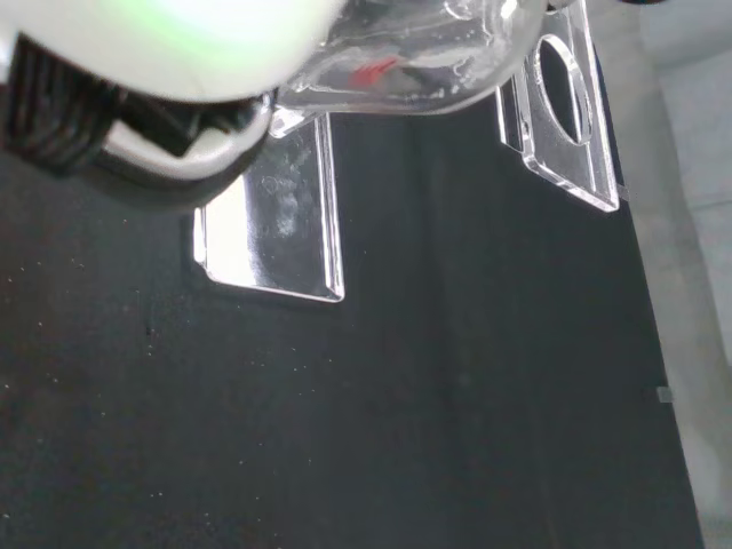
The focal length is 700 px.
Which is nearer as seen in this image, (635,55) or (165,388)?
(165,388)

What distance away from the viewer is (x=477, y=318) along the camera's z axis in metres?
0.512

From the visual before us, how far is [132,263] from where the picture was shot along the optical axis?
313mm

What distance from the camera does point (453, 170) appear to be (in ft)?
1.765

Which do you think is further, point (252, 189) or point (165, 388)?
point (252, 189)

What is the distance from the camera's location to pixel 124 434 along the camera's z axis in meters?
0.290

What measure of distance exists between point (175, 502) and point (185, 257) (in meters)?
0.111

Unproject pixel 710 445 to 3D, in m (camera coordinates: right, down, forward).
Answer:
(0.414, 0.206, 0.854)

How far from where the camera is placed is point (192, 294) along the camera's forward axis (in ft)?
1.090

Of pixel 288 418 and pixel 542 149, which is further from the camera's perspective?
pixel 288 418

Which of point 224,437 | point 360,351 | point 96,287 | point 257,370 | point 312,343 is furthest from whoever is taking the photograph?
point 360,351

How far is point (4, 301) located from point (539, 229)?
18.17 inches

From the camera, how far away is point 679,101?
92.2cm

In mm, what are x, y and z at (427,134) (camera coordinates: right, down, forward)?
(44, -106, 523)

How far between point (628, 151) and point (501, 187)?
0.442 metres

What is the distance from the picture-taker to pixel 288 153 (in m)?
0.398

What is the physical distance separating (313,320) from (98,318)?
0.406 feet

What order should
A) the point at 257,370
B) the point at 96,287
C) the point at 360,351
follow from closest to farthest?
the point at 96,287 < the point at 257,370 < the point at 360,351

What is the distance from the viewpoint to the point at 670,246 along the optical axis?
90.1 centimetres

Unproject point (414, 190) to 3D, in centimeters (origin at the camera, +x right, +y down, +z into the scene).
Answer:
(3.2, -6.1, 49.3)

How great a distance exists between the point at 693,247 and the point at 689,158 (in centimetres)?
11.6

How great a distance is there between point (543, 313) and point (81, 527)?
1.362 ft

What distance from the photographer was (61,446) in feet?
0.886
